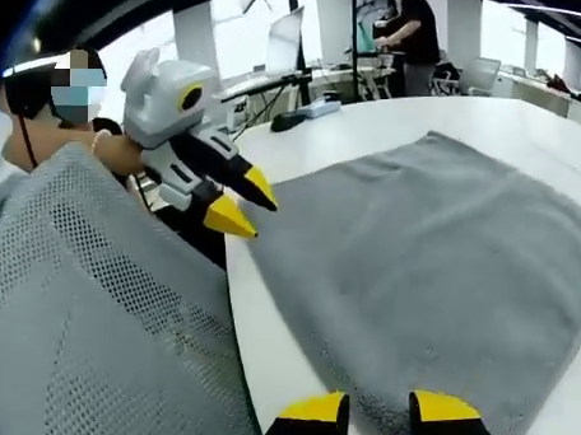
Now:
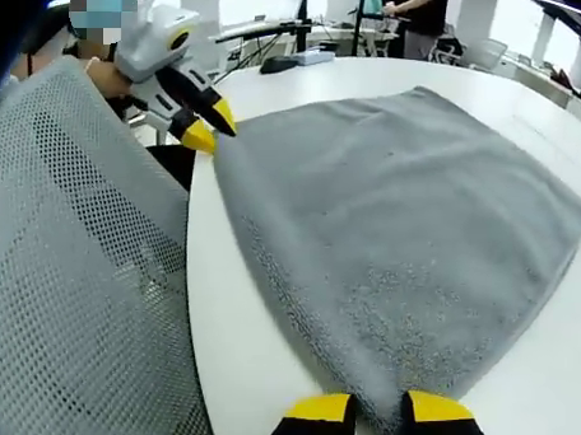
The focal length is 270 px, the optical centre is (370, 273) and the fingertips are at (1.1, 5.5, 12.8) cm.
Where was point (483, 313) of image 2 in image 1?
[523, 366]
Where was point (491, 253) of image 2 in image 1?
[525, 305]
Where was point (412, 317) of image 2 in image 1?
[459, 385]
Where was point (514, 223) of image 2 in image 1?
[542, 266]
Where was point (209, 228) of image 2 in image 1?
[256, 313]
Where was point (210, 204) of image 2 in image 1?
[254, 290]
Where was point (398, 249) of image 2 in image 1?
[439, 317]
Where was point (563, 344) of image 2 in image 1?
out of view
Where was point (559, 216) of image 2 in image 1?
out of view
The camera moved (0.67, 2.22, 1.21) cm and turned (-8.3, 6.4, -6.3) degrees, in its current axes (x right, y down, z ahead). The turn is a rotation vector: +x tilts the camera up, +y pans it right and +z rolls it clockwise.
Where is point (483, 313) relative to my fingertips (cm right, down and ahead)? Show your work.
In image 1: (523, 366)
Lens distortion: too large to triangulate
Estimated depth ≈ 15.2 cm
Right of the camera ≈ 6.8 cm
Down from the camera ≈ 2.4 cm
Offset = (right, down, depth) - fingertips = (6.8, 2.4, 15.2) - (1.1, 5.5, 12.8) = (5.7, -3.1, 2.4) cm
Between the fingers? no
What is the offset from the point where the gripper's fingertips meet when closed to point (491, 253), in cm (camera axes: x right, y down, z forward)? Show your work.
In image 1: (525, 305)
Lens distortion: too large to triangulate
Estimated depth ≈ 18.1 cm
Right of the camera ≈ 8.7 cm
Down from the camera ≈ -1.4 cm
Offset = (right, down, depth) - fingertips = (8.7, -1.4, 18.1) - (1.1, 5.5, 12.8) = (7.6, -6.9, 5.3) cm
Between the fingers? no
